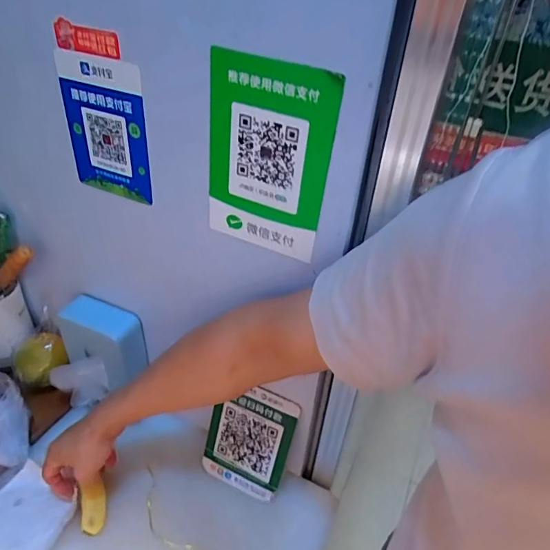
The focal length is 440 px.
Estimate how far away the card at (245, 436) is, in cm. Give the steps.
Edges: (264, 388), (236, 488)
Physical span ≈ 14.4 cm
Apparent span = √((264 - 236)² + (488 - 388)²) = 104 px
Distance from the camera = focal length · physical span / apparent span = 440 · 14.4 / 104 = 60.9 cm
